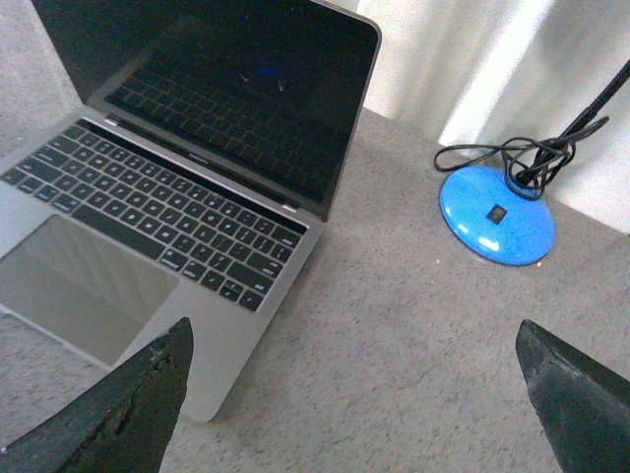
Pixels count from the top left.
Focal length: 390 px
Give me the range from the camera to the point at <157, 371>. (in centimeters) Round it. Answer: ~8 centimeters
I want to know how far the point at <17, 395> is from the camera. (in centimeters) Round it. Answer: ~27 centimeters
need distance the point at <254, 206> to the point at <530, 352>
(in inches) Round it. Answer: ~13 inches
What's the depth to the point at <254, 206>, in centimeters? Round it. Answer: ~39 centimeters
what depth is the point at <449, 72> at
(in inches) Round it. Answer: ~19 inches
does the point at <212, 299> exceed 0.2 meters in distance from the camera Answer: Yes
